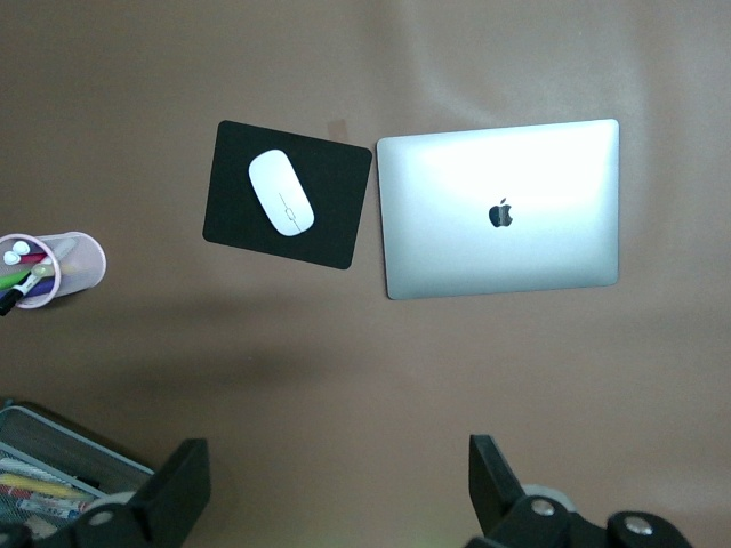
What's the range from the camera to point [345, 219]? Tell me briefly.
Estimated at 23.2 in.
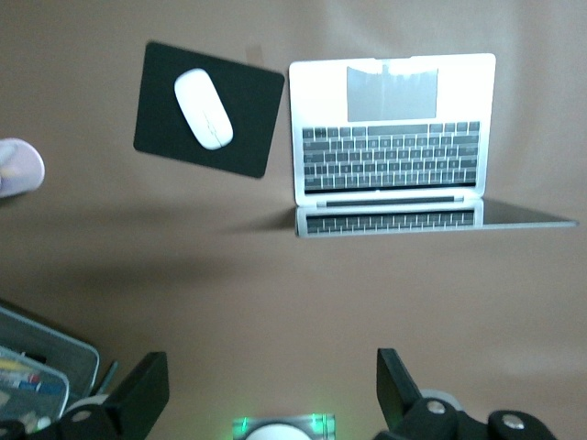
What's the range from the camera to point [159, 175]? Tell me briefly.
Estimated at 21.9 in.
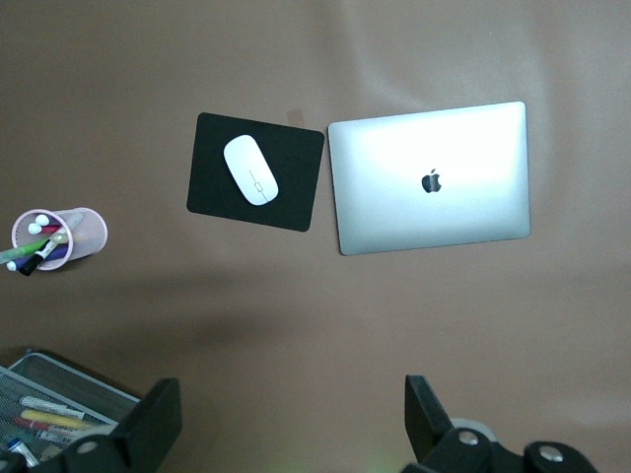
What's the range from the camera to point [298, 425]? Tell me briefly.
Estimated at 26.7 in.
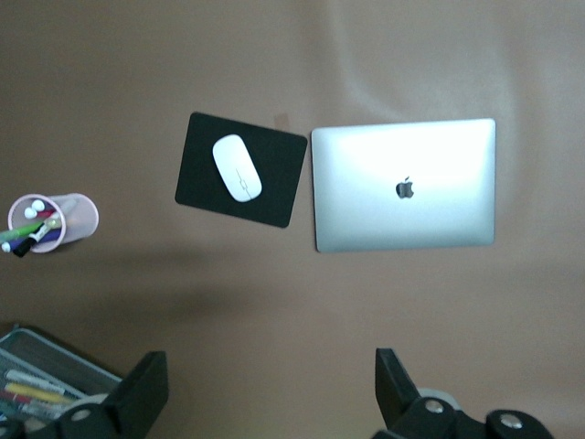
What's the range from the camera to point [115, 415]? Tell me briefly.
Estimated at 4.4 in.
